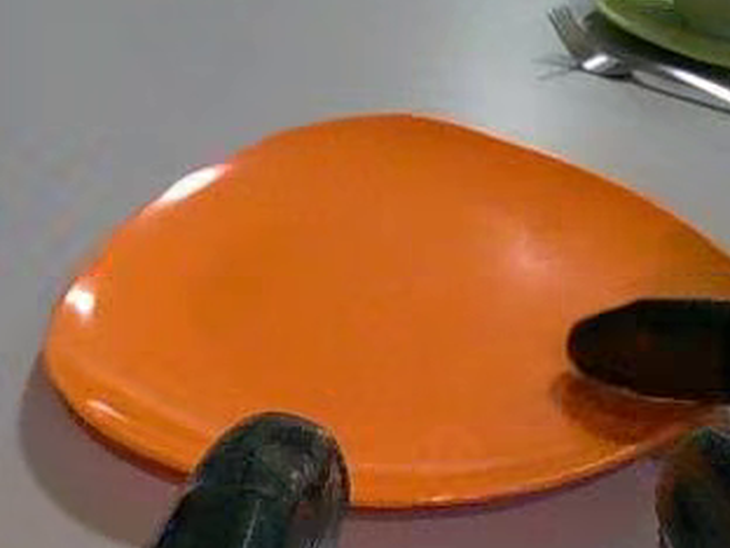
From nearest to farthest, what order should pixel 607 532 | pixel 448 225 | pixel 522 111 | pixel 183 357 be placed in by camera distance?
1. pixel 607 532
2. pixel 183 357
3. pixel 448 225
4. pixel 522 111

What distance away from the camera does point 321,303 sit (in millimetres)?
319

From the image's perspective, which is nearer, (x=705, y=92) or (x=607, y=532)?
(x=607, y=532)

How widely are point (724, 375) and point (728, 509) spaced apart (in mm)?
182

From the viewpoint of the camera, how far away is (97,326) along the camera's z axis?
296mm

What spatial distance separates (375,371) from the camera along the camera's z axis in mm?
290

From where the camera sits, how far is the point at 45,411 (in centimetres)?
26.9

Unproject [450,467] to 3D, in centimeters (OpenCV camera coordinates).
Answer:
(2.3, 5.3, 25.3)

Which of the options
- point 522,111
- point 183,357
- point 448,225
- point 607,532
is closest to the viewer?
point 607,532

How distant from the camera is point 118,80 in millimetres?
481

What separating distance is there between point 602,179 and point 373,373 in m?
0.137

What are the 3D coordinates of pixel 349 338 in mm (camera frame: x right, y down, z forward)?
(-5, 21, 304)

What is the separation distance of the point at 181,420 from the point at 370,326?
7.4cm

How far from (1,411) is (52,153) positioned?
0.563 ft

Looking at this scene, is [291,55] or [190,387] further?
[291,55]

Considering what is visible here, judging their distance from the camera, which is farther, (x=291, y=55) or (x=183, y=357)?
(x=291, y=55)

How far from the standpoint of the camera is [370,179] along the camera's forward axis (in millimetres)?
382

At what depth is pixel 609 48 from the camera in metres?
0.571

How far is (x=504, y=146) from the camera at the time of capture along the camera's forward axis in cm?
38.9

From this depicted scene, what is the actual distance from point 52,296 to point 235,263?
0.201ft

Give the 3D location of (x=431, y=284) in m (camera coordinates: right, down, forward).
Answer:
(0.023, 0.004, 0.333)

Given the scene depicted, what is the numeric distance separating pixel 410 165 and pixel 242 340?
0.124 meters

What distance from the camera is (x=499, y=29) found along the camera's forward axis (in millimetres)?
581
